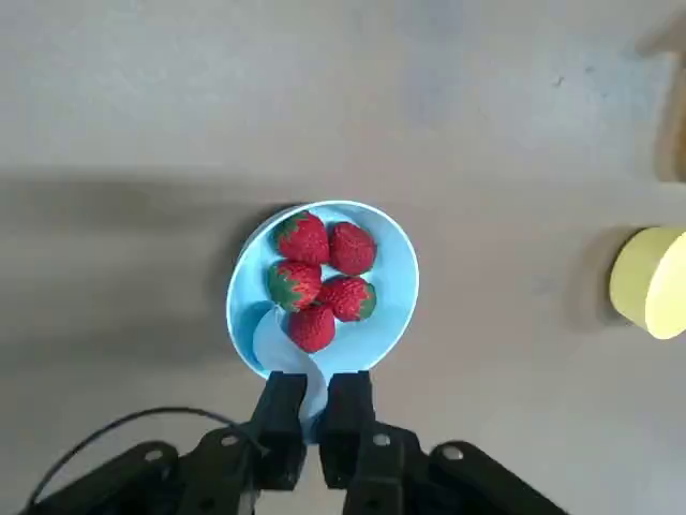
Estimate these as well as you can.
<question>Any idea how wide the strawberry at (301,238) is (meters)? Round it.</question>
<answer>0.03 metres</answer>
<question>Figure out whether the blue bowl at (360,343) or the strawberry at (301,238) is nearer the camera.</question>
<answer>The strawberry</answer>
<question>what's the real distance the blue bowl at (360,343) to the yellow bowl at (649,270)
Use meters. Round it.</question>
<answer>0.30 metres</answer>
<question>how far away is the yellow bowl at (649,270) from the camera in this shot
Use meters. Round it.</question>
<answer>0.38 metres</answer>
